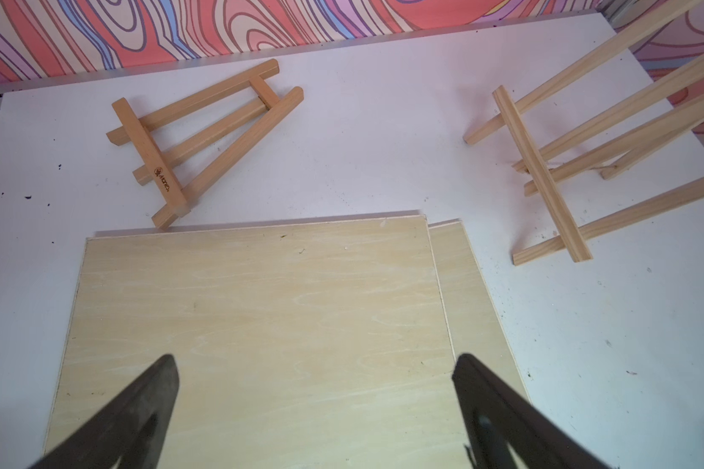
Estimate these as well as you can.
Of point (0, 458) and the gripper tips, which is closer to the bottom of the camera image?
point (0, 458)
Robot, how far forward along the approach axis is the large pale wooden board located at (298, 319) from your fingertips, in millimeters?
195 mm
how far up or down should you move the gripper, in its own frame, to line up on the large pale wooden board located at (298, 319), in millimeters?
183 mm down
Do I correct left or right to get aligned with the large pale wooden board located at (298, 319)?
left
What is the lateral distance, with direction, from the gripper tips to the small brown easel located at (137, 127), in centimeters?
24.2 cm to the left
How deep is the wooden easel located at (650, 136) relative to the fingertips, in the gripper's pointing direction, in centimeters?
21.4 cm
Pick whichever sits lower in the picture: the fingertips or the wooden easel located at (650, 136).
the fingertips
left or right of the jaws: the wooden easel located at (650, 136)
right
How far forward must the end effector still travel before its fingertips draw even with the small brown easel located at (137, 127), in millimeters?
332 mm
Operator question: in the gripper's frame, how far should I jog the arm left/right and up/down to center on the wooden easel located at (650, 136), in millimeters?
327 mm to the right; 24 mm up
